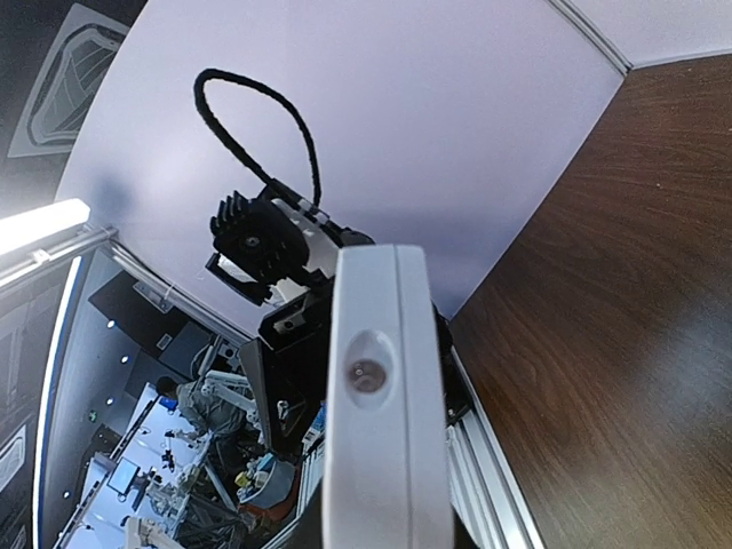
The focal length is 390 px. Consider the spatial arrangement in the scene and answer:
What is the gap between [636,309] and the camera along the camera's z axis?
376mm

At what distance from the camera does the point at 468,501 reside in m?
0.42

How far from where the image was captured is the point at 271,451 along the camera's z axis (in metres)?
0.18

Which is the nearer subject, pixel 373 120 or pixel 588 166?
pixel 588 166

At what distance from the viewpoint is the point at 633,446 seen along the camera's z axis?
0.936ft

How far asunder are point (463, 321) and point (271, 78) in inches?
23.77

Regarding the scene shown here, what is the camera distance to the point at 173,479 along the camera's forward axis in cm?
283.6

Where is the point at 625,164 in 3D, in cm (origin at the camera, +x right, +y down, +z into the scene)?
(41.3, -17.6, 52.4)

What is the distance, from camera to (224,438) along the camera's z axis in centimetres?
327.0

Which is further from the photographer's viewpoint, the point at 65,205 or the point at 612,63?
the point at 612,63

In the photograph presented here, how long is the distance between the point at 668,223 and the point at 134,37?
1020 mm

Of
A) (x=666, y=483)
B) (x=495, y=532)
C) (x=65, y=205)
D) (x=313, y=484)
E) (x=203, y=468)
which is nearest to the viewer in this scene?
(x=666, y=483)

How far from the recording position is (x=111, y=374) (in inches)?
184.65

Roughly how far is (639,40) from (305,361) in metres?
0.84

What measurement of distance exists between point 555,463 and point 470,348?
31.1cm

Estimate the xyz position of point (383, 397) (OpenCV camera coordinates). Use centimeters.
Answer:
(0.2, 1.8, 5.3)

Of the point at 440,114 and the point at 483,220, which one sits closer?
the point at 440,114

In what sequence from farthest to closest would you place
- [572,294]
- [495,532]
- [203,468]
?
[203,468]
[572,294]
[495,532]

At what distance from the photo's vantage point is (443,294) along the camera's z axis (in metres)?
0.82

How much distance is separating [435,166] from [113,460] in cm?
368.2

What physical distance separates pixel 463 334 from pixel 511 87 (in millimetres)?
503

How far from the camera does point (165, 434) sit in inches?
130.94

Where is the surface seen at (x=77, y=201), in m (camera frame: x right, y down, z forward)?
(-0.600, -0.143, 0.625)
